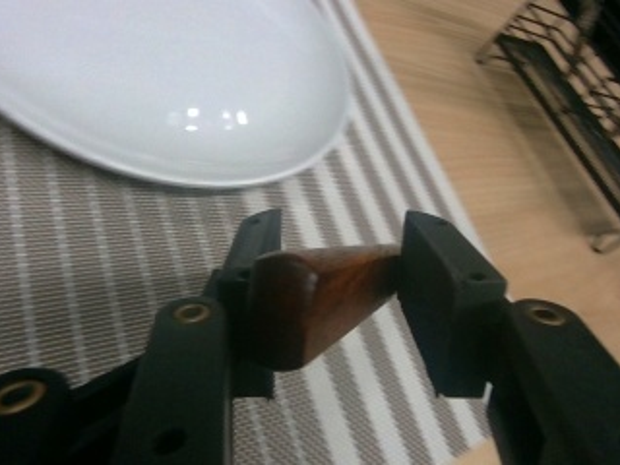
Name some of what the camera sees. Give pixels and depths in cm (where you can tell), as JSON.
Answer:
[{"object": "plate", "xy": [136, 78], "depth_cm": 19.5}, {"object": "brown wooden handle", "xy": [320, 301]}, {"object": "basket", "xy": [611, 146], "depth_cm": 35.7}]

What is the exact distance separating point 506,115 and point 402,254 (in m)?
0.325

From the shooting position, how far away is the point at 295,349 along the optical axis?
70 millimetres

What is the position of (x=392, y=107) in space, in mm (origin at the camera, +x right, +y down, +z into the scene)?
(57, -86, 291)

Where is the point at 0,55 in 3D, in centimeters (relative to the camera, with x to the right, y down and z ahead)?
(-12.0, -6.9, 16.1)

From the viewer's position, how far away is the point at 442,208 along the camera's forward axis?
0.264m

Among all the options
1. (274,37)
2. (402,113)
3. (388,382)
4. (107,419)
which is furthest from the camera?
(402,113)

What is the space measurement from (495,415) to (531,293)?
223mm

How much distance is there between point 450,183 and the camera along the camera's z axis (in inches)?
11.09

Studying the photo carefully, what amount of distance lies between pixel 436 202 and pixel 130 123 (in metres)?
0.180

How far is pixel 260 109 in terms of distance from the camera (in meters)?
0.223

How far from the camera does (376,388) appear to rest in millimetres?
181

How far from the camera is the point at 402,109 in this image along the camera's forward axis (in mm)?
296

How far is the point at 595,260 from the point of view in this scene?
1.073ft

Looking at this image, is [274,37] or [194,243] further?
[274,37]

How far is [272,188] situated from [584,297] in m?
0.236

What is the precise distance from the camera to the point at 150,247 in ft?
0.536

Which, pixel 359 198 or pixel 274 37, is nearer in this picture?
pixel 359 198
